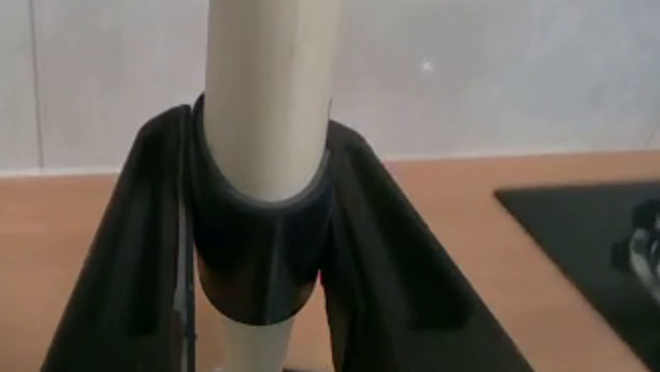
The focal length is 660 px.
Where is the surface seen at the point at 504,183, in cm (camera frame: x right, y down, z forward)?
(17.9, -0.3, 73.8)

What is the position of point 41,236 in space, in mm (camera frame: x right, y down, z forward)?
(-265, 47, 564)

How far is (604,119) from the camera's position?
0.798 meters

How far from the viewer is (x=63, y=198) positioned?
613 mm

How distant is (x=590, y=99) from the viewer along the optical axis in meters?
0.774

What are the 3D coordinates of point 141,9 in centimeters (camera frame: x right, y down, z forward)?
(-18.1, -17.2, 60.5)

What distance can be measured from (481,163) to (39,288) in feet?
1.658

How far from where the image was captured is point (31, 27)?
22.68 inches

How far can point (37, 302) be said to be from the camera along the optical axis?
0.504 m

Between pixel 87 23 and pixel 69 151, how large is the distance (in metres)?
0.153

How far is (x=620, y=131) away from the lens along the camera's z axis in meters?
0.813

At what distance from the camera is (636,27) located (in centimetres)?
72.3

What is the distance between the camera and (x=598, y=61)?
2.437 ft

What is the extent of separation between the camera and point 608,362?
0.471m
